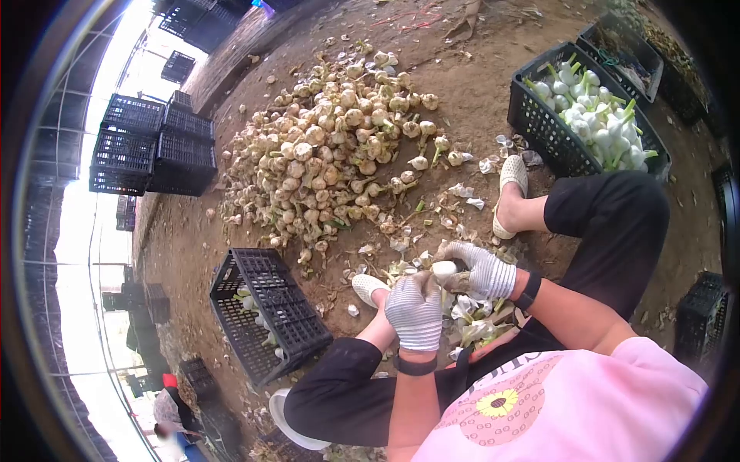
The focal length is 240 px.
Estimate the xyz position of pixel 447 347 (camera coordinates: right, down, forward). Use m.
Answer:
(0.200, 0.332, 0.632)

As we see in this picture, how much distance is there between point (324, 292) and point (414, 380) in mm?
556

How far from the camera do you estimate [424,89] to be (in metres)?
0.689

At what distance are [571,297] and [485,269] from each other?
15.1 cm

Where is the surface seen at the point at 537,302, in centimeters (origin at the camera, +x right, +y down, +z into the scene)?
(23.3, 9.7, 28.3)

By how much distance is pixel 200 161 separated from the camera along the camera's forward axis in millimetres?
1041

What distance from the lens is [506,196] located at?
0.527m

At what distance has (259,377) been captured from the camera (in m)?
0.648

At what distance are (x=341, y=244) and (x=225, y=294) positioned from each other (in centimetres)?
54.5

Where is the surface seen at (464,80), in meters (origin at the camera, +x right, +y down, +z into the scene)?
(0.294, -0.545, 0.654)

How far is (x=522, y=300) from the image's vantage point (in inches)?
11.64

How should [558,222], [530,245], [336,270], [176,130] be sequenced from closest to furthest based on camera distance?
1. [558,222]
2. [530,245]
3. [336,270]
4. [176,130]

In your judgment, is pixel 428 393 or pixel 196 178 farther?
pixel 196 178

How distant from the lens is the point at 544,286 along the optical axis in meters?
0.282

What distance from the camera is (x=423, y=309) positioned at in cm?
31.1

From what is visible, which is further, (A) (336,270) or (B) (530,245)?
(A) (336,270)

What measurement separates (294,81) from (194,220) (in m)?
1.156

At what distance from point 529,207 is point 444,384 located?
0.407 meters

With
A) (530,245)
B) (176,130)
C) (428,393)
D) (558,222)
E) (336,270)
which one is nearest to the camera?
(428,393)

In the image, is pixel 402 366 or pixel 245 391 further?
pixel 245 391

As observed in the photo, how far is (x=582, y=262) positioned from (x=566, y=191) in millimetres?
137

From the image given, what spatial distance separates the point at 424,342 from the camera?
0.312 meters

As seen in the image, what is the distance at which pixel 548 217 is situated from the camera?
37.9cm
